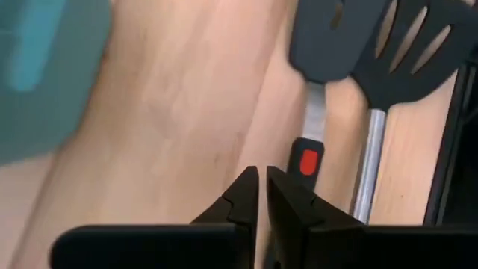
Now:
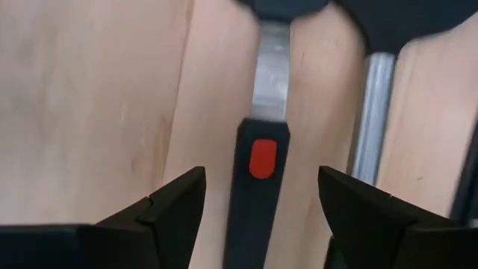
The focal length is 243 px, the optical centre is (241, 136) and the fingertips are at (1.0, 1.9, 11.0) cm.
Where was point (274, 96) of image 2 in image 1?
[317, 126]
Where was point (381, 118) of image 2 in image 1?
[378, 147]
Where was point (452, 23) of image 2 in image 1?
[419, 97]
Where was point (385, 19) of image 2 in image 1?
[380, 89]
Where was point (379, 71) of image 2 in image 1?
[376, 119]
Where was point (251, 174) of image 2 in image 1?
[301, 171]
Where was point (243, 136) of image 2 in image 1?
[296, 147]
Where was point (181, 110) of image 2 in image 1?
[252, 129]
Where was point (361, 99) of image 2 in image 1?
[365, 135]
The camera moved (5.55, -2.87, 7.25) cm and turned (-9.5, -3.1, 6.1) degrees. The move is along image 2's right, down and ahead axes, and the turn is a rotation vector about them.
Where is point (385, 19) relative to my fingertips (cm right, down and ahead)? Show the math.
Same point in image 1: (380, 89)
Lens distortion: small, but the point shifts too little to triangulate reliably
Depth by eye ~ 14.9 cm
Right of the camera ~ 9.0 cm
Down from the camera ~ -7.3 cm
Offset = (right, down, depth) - fingertips = (9.0, -7.3, 14.9) - (1.0, 1.9, 11.0) = (8.0, -9.2, 3.9) cm
Between the fingers? no
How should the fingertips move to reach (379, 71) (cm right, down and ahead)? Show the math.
Same point in image 1: (376, 119)
Lens distortion: small, but the point shifts too little to triangulate reliably
Depth by eye ~ 14.6 cm
Right of the camera = (x - centre x) * depth / focal length = (379 - 241) * 14.6 / 243 = 8.3 cm
Down from the camera = (y - centre y) * depth / focal length = (71 - 136) * 14.6 / 243 = -3.9 cm
Offset = (right, down, depth) - fingertips = (8.3, -3.9, 14.6) - (1.0, 1.9, 11.0) = (7.3, -5.8, 3.6) cm
Between the fingers? no
